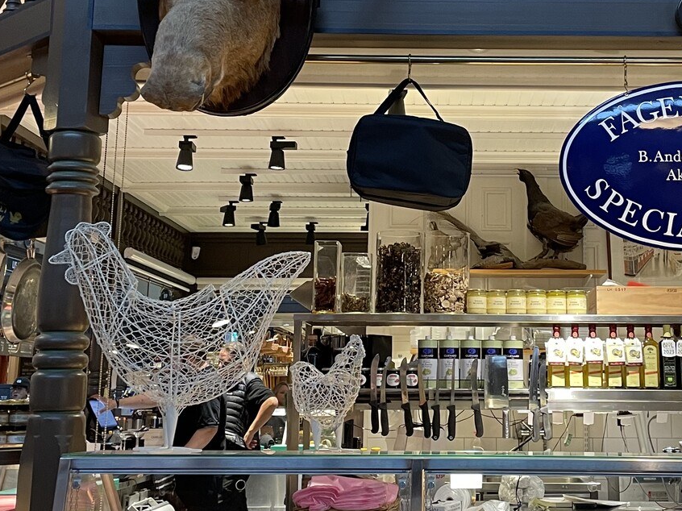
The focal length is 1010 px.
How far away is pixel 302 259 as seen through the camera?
3.14 m

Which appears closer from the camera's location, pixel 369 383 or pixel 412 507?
pixel 412 507

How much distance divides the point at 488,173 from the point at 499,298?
2832 millimetres

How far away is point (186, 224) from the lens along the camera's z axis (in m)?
16.5

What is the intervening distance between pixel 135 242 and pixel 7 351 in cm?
762

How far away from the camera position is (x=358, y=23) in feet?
12.0

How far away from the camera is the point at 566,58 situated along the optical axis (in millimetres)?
3814

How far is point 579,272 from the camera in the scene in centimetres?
899

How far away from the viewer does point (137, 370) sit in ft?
10.2

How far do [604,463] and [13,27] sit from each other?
9.51 feet

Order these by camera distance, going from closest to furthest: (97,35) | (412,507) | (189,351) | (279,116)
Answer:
(412,507)
(189,351)
(97,35)
(279,116)

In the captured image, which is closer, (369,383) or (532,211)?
(369,383)

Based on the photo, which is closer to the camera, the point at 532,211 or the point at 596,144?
the point at 596,144

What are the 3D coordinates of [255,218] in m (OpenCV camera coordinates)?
(-1.25, -0.58, 15.39)

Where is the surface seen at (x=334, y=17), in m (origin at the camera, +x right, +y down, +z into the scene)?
(-0.02, -0.87, 3.66)

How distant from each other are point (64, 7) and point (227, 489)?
2.20 m

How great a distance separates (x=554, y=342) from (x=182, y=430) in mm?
2667

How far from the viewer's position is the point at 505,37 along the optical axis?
11.8 ft

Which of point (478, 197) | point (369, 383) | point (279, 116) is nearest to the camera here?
point (369, 383)

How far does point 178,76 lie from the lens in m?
3.24

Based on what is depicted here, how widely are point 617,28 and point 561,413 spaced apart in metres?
5.50

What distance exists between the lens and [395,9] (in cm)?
365

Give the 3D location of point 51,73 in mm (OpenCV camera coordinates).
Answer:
(-1043, -670, 3803)
